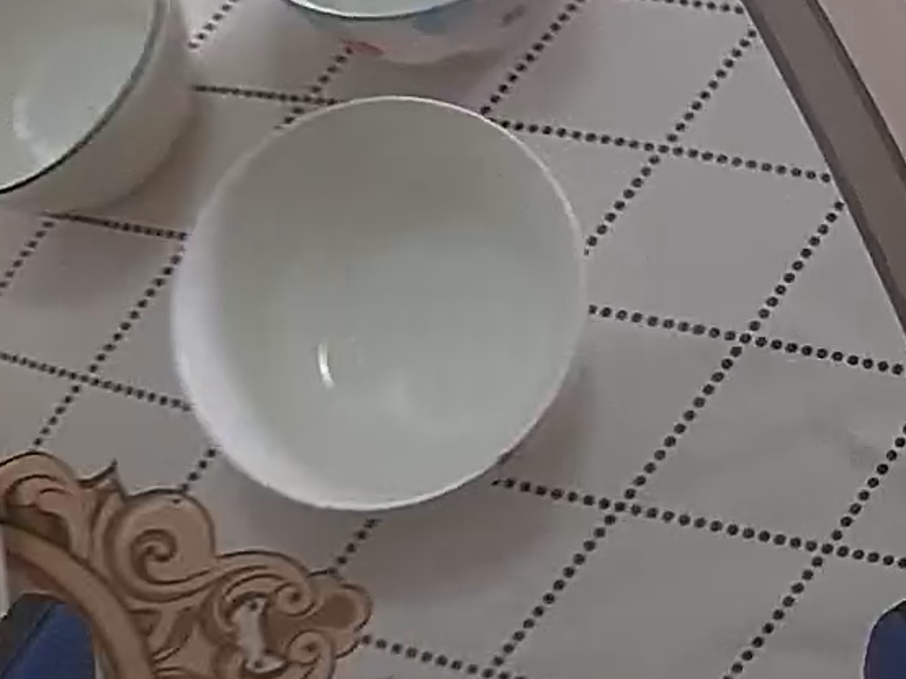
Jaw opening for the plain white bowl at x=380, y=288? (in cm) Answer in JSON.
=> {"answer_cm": 11.5}
